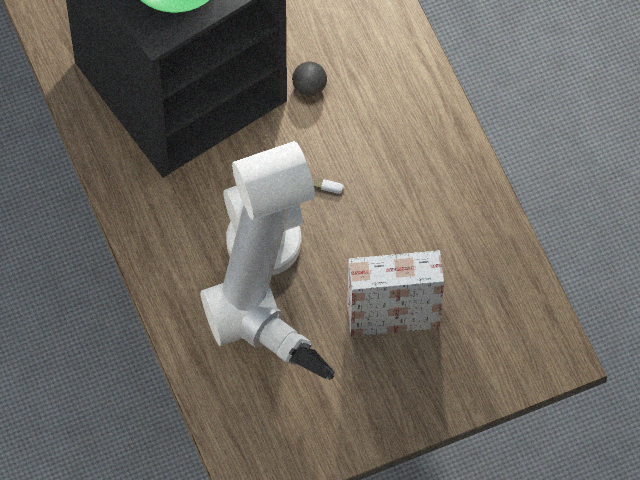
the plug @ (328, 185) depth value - 18 feet.
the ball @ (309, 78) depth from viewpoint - 19 feet.
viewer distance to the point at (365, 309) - 18 feet.
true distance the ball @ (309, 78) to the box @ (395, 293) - 2 feet.
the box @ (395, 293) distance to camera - 18 feet.
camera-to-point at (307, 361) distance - 18 feet.
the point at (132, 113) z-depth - 18 feet.
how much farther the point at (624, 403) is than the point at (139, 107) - 3 feet.
